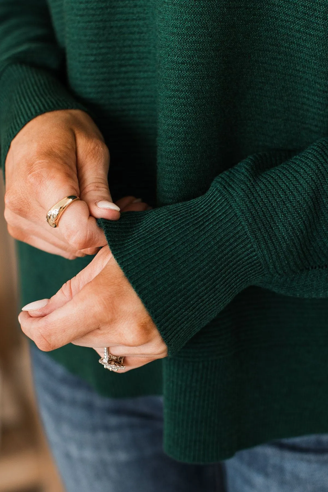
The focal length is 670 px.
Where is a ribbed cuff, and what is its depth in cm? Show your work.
Location: (184, 261)
Endpoints: (151, 210), (216, 313)
Size in pixels = sqrt((216 - 151)^2 + (313 - 210)^2) = 122 px
Physical size: about 8.3 cm
Distance = focal length * physical size / size in pixels = 670 * 8.3 / 122 = 45.6 cm
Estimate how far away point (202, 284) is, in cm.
45.1
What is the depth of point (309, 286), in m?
0.497
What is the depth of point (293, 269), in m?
0.473
